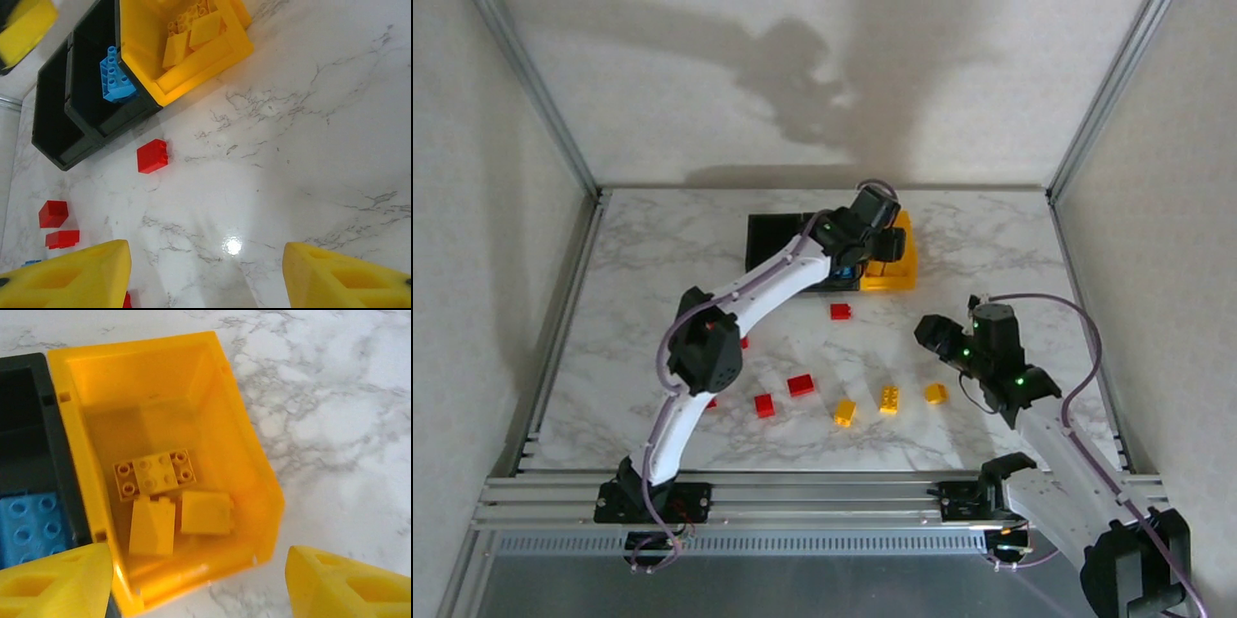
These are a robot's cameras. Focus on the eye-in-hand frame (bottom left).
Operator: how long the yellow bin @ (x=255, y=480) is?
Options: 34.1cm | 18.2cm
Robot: 18.2cm
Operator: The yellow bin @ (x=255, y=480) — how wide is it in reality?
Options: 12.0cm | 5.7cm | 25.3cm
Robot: 12.0cm
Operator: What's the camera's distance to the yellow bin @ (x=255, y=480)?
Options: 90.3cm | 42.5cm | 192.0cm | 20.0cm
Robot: 20.0cm
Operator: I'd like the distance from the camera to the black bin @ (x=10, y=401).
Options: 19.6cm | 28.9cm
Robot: 19.6cm
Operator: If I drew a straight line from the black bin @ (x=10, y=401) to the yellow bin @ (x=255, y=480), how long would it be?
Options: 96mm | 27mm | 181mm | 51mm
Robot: 181mm
